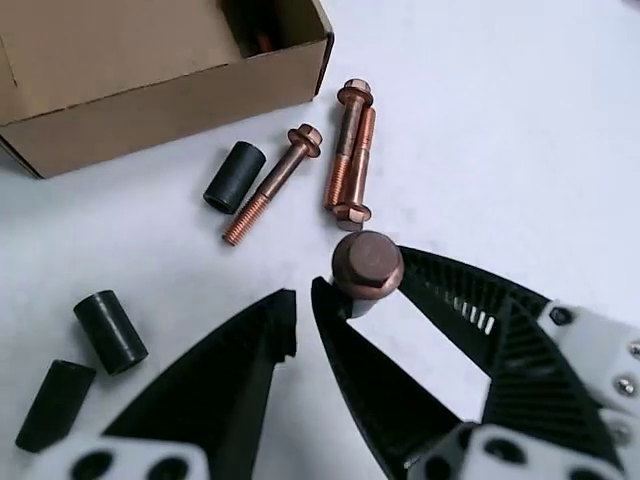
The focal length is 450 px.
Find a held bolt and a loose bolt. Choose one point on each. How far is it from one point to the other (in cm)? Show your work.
Held bolt: at (367, 264), depth ≈ 12.2 cm
Loose bolt: at (272, 183), depth ≈ 22.9 cm
Offset in the image plane ≈ 5.1 cm
Depth offset = 22.9 - 12.2 = 10.7 cm
Straight-line distance = sqrt(offset in the image plane^2 + depth offset^2) = sqrt(5.1^2 + 10.7^2) = 11.9 cm
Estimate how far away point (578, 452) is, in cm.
7.4
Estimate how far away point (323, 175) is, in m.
0.25
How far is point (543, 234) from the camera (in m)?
0.26
